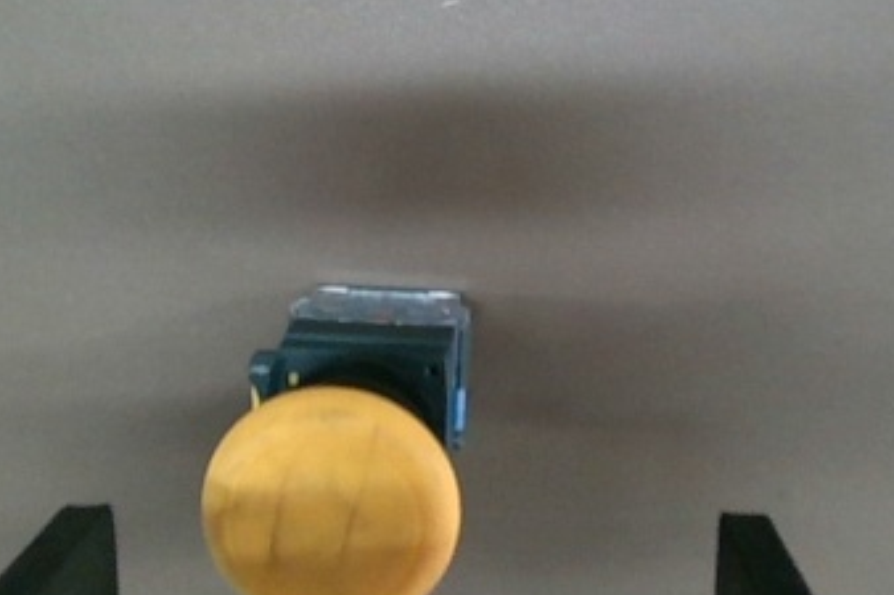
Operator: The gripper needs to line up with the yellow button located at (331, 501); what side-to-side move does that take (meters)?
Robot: 0.013 meters left
